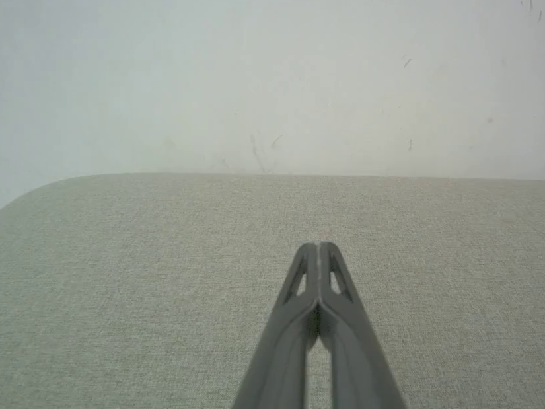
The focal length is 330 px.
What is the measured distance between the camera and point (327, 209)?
0.339 meters

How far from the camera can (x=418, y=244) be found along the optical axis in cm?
27.2

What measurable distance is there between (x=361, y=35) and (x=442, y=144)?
0.226 m

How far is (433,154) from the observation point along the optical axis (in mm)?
535

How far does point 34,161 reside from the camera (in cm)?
65.3

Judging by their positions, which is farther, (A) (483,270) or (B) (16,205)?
(B) (16,205)

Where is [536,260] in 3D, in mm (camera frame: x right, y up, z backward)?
(221, -48, -241)

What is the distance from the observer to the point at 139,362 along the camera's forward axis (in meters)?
0.210

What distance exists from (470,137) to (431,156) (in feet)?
0.232

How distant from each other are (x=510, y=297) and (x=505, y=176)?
428 mm

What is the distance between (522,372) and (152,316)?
238 mm

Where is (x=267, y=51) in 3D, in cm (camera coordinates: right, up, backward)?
(-0.7, 22.5, -48.9)

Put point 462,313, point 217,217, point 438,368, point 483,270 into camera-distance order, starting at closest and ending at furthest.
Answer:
point 438,368
point 462,313
point 483,270
point 217,217

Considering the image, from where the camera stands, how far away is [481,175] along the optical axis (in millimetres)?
541

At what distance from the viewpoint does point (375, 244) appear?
0.909 feet

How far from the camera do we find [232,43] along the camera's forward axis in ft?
1.606

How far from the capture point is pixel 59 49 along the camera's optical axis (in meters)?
0.531

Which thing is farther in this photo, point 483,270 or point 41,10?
point 41,10

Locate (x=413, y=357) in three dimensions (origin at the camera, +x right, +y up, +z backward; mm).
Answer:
(85, -93, -186)

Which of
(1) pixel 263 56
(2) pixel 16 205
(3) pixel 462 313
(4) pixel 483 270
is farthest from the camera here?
(1) pixel 263 56

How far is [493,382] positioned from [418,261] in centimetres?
10.3

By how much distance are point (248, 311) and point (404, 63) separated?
427 mm

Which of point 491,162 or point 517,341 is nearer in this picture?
point 517,341
